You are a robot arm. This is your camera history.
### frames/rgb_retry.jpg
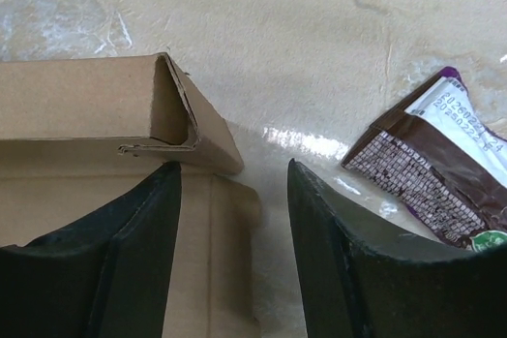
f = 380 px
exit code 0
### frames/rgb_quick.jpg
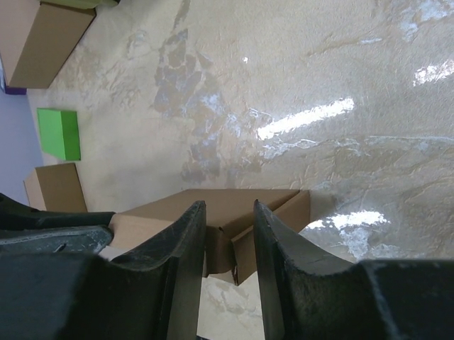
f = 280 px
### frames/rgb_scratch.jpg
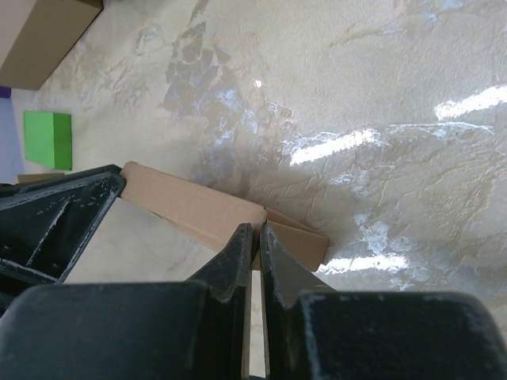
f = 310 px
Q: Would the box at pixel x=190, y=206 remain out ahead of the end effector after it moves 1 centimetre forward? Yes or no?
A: yes
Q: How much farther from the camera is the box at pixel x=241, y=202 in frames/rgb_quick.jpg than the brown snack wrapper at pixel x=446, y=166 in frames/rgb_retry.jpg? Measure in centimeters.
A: 4.3 centimetres
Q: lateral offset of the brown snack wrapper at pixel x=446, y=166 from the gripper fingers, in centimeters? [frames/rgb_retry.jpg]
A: 8.1 centimetres to the right
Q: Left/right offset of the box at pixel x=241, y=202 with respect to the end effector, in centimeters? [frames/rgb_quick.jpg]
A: 0.7 centimetres to the right
